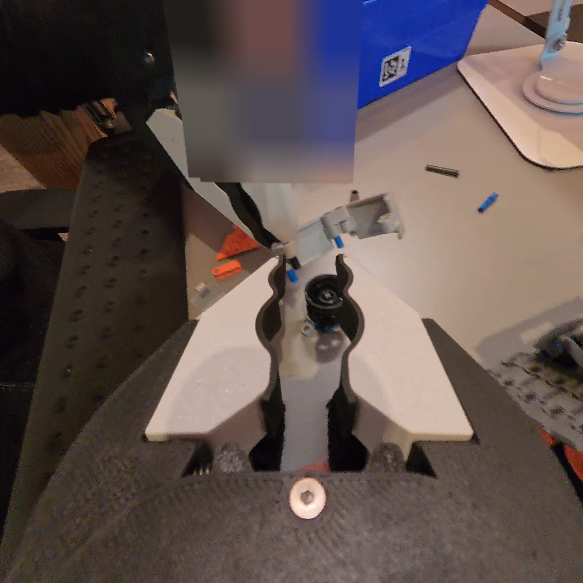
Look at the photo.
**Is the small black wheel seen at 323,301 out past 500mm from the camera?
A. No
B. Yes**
A

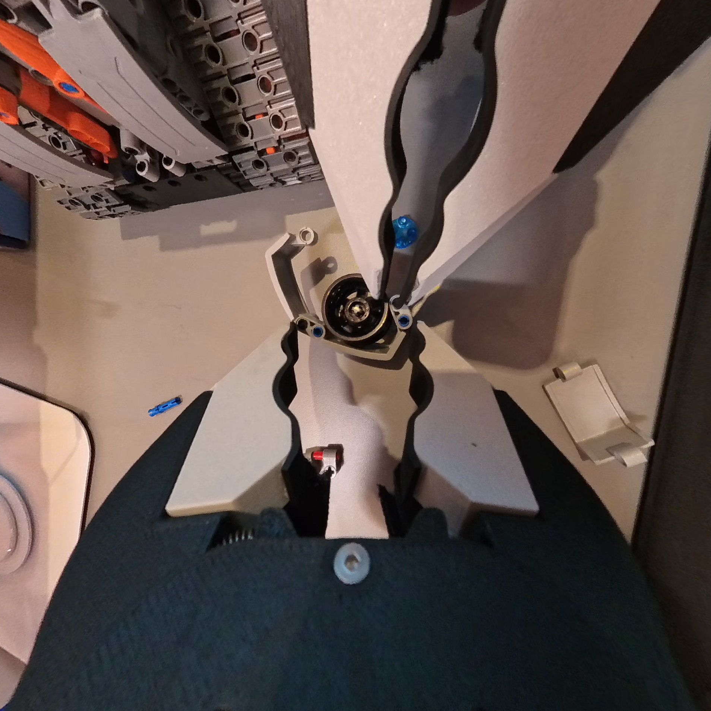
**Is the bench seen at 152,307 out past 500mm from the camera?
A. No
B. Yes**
A

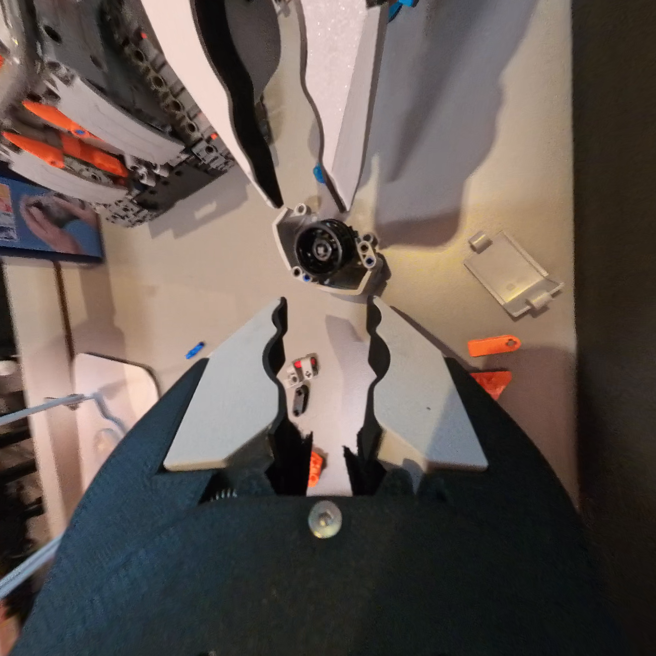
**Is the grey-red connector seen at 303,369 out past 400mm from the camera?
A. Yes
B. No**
B

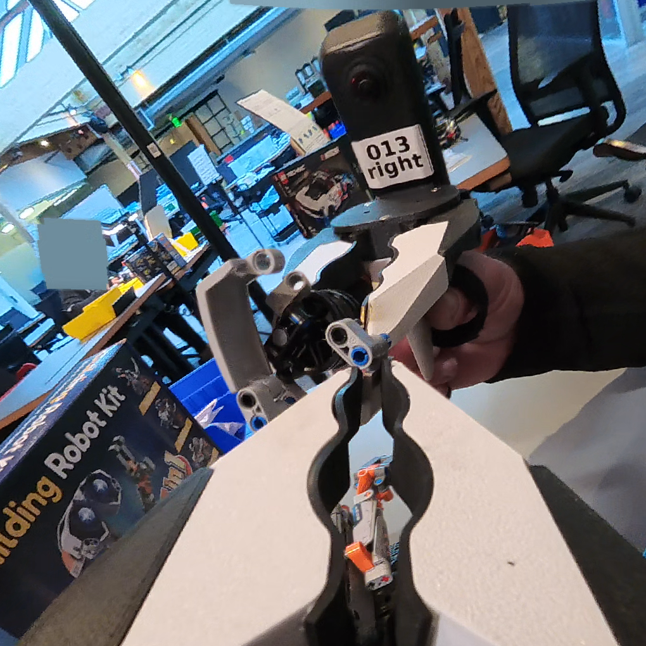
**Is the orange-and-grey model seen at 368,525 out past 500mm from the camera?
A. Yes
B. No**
B

